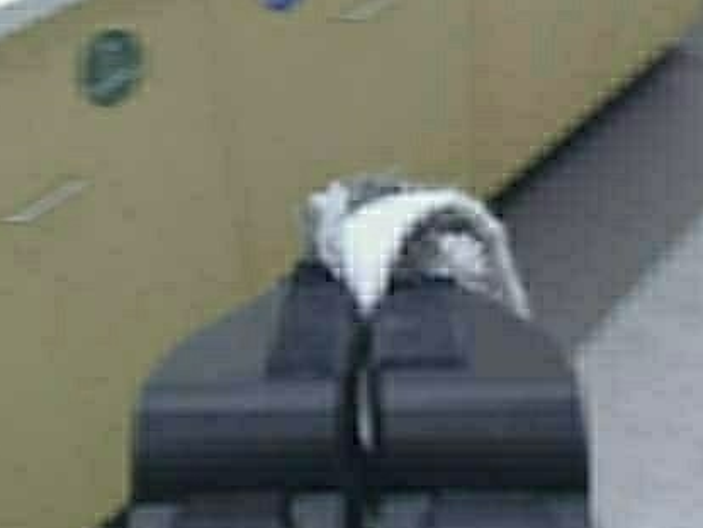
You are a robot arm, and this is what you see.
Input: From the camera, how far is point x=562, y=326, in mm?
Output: 1738mm or so.
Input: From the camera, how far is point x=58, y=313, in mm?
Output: 1279mm or so.
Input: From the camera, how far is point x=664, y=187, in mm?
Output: 1974mm or so.
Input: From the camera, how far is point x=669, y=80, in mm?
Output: 2240mm or so.
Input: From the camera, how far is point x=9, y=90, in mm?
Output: 1111mm or so.
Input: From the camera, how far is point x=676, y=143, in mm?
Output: 2074mm or so.
